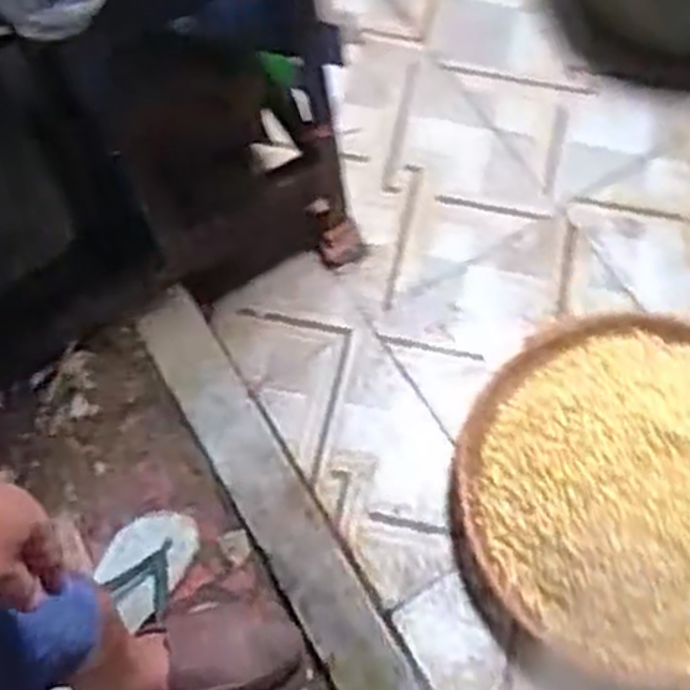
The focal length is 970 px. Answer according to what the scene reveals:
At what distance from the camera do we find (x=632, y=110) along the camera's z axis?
171.5cm

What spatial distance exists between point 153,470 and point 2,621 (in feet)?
2.14

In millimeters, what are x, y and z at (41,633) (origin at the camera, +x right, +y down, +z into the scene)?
(-237, 224, 799)

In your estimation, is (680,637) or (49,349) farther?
(49,349)

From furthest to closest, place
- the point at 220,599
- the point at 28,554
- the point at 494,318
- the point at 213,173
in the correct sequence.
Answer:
the point at 494,318, the point at 213,173, the point at 220,599, the point at 28,554

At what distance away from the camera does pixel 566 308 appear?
1610 mm

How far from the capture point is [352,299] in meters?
1.63

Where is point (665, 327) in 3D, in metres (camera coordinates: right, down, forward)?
(0.516, -0.031, 1.534)

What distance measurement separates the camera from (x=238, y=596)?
4.336 ft

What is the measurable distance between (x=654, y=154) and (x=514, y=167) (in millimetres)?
246

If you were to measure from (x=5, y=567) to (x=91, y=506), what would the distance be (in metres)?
0.78

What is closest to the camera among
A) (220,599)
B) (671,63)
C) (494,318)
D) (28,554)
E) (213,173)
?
(28,554)

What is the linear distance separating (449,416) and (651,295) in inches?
16.60

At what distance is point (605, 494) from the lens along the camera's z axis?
136.9 centimetres

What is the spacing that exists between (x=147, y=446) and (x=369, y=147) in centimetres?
66.6

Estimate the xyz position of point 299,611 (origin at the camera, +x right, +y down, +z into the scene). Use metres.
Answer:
(-0.056, 0.338, 1.286)

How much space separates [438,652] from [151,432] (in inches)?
20.19

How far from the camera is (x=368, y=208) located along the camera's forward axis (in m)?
1.70

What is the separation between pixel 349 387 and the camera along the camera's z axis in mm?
1583

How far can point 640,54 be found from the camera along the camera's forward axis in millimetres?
1830

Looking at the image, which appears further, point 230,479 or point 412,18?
point 412,18

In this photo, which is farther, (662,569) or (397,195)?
(397,195)

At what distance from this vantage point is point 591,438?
1398mm
